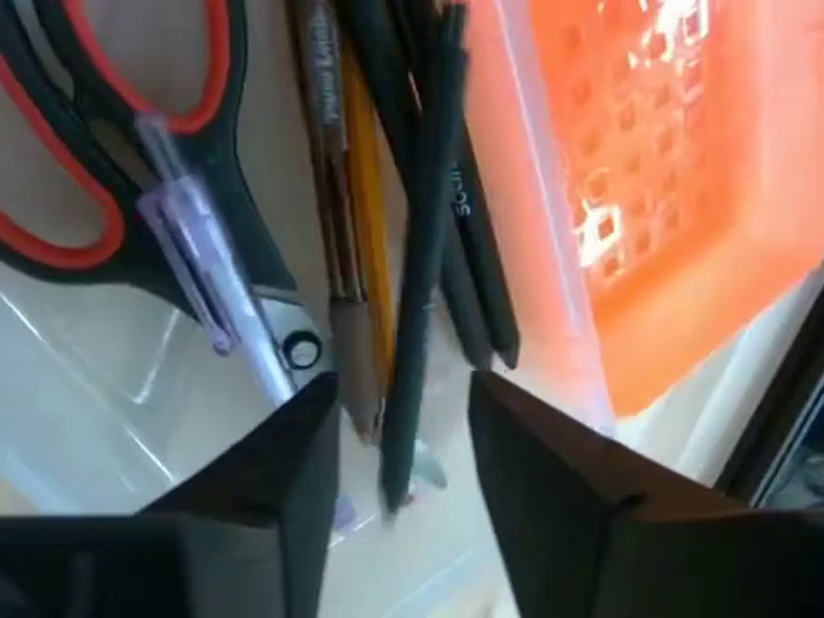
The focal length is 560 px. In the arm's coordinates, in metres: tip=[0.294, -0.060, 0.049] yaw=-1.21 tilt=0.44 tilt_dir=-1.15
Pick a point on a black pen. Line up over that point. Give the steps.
Black pen: at (418, 294)
Spot straight below the gripper: (336, 331)
Gap right in the image ≈ 0.018 m
Gap up in the image ≈ 0.011 m
Image right, in the arm's axes = (cos(yaw), sin(yaw)) = (cos(-1.21), sin(-1.21)) = (0.353, -0.936)
Image up, in the arm's axes = (-sin(yaw), cos(yaw)) = (0.936, 0.353)
Move = gap right × image right + gap up × image up = 0.018 × (0.353, -0.936) + 0.011 × (0.936, 0.353) = (0.017, -0.013) m
Goal = tip + move = (0.294, -0.060) + (0.017, -0.013) = (0.311, -0.073) m
Distance to move = √(0.017² + (-0.013)²) = 0.021 m
Lined up to begin with (within 0.02 m)? 0.021 ≥ 0.02, so no
